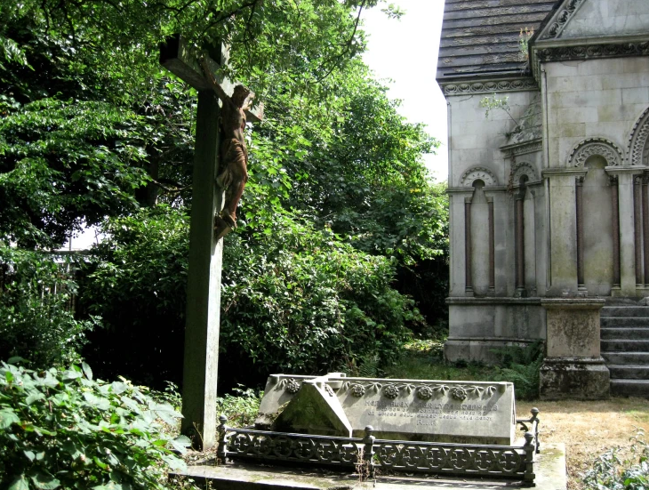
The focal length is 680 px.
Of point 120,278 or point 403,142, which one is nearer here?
point 120,278

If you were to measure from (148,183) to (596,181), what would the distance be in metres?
8.96

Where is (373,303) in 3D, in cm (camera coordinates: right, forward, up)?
(95, 1305, -113)

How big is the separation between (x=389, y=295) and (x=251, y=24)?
24.6 ft

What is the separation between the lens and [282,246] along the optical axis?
462 inches

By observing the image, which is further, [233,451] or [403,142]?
[403,142]

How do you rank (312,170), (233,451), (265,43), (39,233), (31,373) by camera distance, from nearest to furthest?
1. (31,373)
2. (233,451)
3. (265,43)
4. (39,233)
5. (312,170)

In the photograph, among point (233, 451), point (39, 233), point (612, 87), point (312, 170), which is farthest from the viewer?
point (312, 170)

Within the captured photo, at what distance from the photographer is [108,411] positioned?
3924 mm

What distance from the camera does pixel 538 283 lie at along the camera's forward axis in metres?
14.7

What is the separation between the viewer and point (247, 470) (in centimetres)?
590

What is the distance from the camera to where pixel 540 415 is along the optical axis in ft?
30.5

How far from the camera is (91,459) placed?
3691 millimetres

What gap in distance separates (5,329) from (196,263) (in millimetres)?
3440

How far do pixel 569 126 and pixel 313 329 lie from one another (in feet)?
20.8

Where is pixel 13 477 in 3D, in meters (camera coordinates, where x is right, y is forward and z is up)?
(-1.54, 3.34, -1.15)

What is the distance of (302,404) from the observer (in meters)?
6.42

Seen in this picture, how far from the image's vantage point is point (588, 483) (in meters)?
5.30

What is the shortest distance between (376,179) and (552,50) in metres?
10.7

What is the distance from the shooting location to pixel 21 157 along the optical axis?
10.9m

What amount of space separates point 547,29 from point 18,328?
10683mm

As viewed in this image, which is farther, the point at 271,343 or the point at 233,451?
the point at 271,343

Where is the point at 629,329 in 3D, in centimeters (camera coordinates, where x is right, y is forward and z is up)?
(536, 1187, -148)
